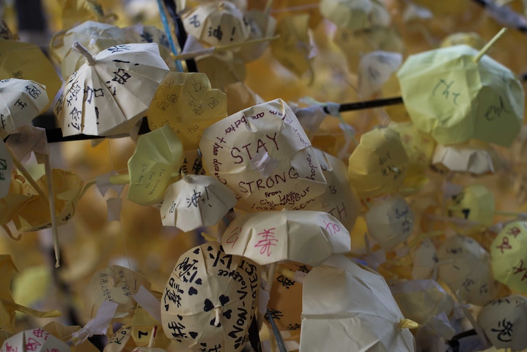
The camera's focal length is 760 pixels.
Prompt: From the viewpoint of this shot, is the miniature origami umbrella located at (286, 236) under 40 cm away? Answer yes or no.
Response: No

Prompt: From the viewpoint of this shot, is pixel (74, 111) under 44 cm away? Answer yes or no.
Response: No

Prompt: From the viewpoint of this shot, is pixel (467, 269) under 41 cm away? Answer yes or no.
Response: No

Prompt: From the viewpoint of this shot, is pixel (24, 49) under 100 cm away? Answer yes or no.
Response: Yes

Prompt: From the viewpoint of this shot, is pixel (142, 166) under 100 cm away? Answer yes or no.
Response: Yes

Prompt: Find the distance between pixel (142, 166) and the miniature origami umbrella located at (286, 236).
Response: Estimated: 13.8 cm.

